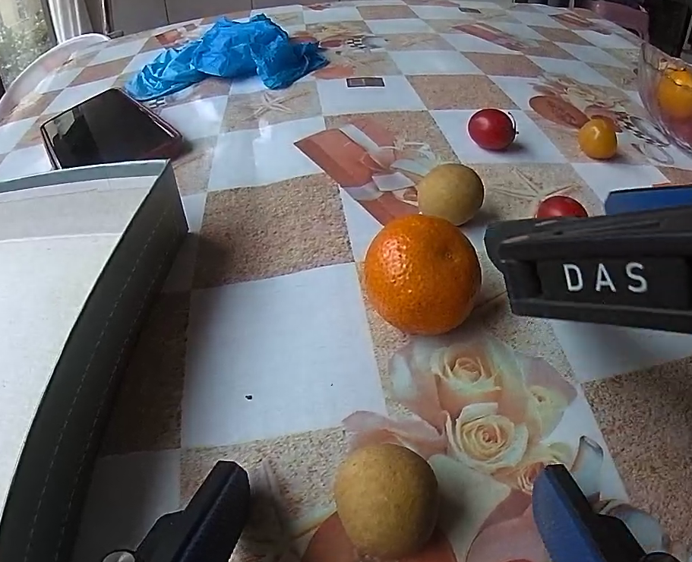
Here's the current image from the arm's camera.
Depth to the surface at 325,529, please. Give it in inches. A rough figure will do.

Estimated at 4 in.

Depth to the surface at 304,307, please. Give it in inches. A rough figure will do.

Estimated at 6 in.

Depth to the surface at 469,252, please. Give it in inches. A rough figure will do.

Estimated at 6 in.

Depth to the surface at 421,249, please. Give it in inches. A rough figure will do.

Estimated at 5 in.

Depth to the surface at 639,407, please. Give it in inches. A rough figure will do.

Estimated at 5 in.

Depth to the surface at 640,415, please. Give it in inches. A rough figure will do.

Estimated at 5 in.

